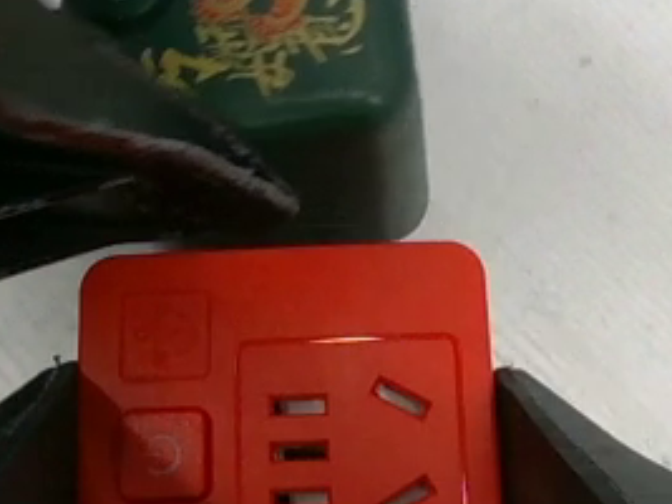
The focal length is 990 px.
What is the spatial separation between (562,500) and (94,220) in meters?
0.08

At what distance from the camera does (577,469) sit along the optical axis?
0.336ft

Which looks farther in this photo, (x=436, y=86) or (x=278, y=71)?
(x=436, y=86)

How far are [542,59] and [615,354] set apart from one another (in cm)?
8.1

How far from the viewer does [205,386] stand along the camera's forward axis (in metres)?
0.14

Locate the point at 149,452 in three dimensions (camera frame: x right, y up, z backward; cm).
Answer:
(-2.5, -2.7, -13.3)

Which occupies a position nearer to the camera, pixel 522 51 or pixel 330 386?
pixel 330 386

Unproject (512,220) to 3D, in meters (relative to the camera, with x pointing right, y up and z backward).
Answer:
(0.046, 0.008, -0.264)

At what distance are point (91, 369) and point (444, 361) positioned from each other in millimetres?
49

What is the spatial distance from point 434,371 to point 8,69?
7.1 cm

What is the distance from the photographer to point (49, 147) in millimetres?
122

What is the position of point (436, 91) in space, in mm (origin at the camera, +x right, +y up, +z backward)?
(27, 43, -268)

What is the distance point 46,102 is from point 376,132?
64 millimetres

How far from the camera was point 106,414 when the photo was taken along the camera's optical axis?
13.5 centimetres

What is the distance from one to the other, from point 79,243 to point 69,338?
0.366 feet

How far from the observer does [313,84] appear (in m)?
0.15

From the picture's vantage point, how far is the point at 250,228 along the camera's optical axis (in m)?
0.16

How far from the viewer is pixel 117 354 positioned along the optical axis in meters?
0.14

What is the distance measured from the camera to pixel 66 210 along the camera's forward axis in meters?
0.14

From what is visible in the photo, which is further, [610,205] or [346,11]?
[610,205]

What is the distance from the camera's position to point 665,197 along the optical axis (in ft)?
0.87
